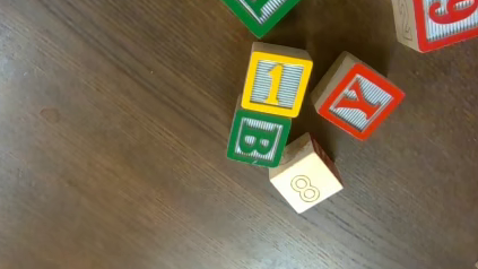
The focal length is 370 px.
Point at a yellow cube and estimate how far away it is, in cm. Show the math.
Position in the image: (279, 64)
Edge pixels: (270, 113), (284, 46)
Apparent size = √((284 − 270)² + (113 − 46)²) = 68 px
True size ≈ 3.4 cm
Distance from the camera = focal length × true size / apparent size = 370 × 3.4 / 68 = 18.5 cm
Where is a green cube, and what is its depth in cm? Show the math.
Position in the image: (260, 129)
Edge pixels: (230, 132), (284, 144)
Apparent size = √((284 − 230)² + (144 − 132)²) = 55 px
True size ≈ 3.0 cm
Distance from the camera = focal length × true size / apparent size = 370 × 3.0 / 55 = 20.2 cm
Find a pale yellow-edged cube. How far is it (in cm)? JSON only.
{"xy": [305, 179], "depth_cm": 20.7}
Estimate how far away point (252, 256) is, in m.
0.276
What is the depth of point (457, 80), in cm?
19.7
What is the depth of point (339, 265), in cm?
26.7
